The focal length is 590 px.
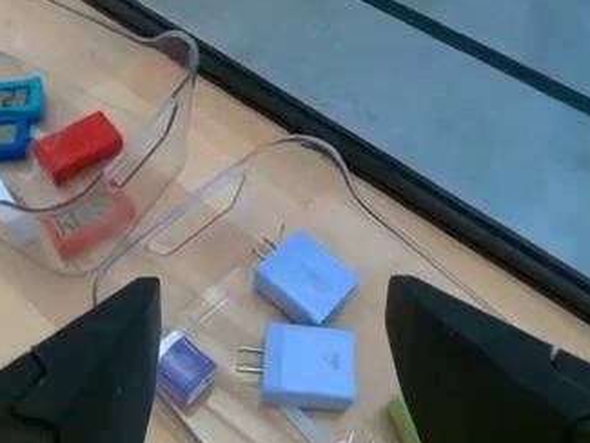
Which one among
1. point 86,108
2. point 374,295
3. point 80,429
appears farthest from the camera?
point 86,108

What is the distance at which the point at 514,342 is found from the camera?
8.1cm

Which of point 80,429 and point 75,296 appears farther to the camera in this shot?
point 75,296

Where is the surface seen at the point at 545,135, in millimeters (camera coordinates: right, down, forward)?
(697, -244, 1738)

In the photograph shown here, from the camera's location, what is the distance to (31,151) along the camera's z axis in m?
0.45

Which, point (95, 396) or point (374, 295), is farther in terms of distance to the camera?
point (374, 295)

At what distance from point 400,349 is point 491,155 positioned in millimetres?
1661

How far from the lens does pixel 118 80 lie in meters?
0.51

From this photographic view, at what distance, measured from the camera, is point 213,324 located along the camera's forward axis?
1.325 feet

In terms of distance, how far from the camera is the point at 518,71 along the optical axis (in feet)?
6.15

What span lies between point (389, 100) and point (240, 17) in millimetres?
550

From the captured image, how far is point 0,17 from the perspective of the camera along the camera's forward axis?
0.53 m

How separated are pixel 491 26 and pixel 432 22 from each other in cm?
19.0

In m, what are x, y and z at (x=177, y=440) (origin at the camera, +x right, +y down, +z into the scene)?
(-0.074, 0.135, 0.362)

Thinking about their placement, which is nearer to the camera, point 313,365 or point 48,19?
point 313,365

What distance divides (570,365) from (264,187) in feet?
1.31

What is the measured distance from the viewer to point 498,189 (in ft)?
5.28

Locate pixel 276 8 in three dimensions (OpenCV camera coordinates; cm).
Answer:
(-6.3, -69.5, 190.2)

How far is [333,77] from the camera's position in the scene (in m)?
1.76

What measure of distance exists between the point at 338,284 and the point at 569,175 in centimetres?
146.0

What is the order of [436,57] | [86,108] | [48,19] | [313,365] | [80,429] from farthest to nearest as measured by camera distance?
[436,57] > [48,19] > [86,108] > [313,365] > [80,429]

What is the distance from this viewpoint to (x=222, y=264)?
42.9 centimetres

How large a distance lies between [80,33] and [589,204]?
4.784 ft
